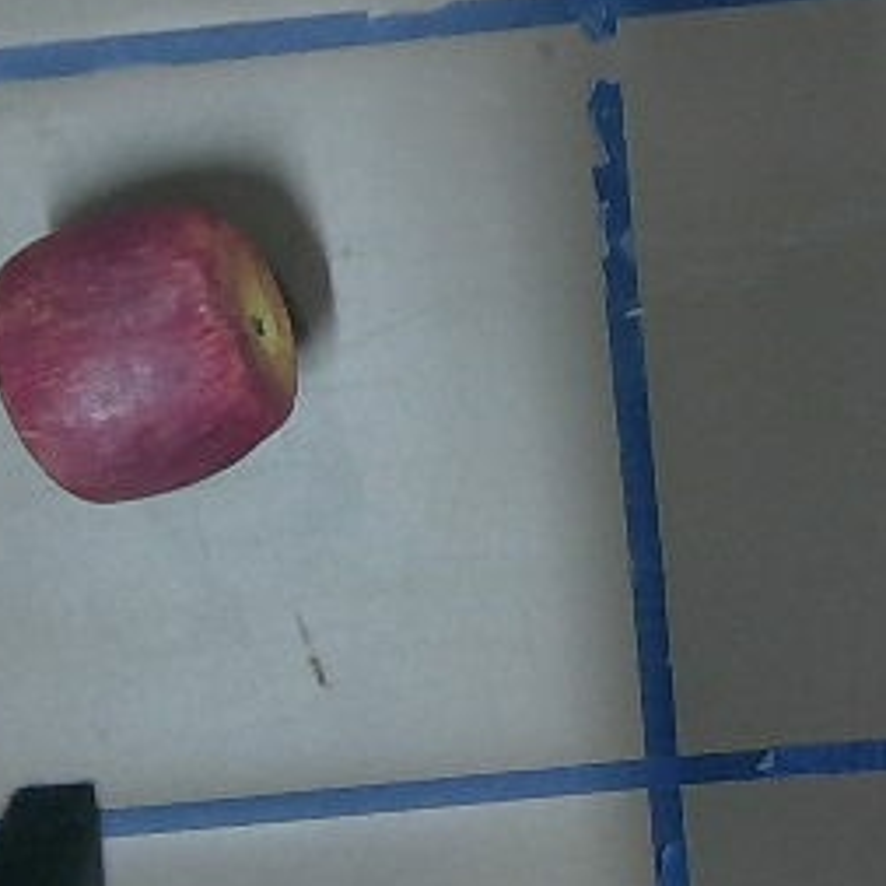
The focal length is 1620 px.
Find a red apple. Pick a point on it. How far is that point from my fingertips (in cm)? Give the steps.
Where the fingertips would meet: at (587, 813), depth ≈ 16.0 cm
Red apple: at (138, 327), depth ≈ 40.8 cm
Forward = object depth − fingertip depth = 40.8 − 16.0 = 24.8 cm
Right of the fingertips ≈ -9.4 cm
Down from the fingertips ≈ -3.3 cm
Total distance = √(forward² + right² + down²) = √(24.8² + (-9.4)² + (-3.3)²) = 26.7 cm
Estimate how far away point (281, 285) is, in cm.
47.1
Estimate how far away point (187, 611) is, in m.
0.492
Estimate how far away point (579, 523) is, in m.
0.485
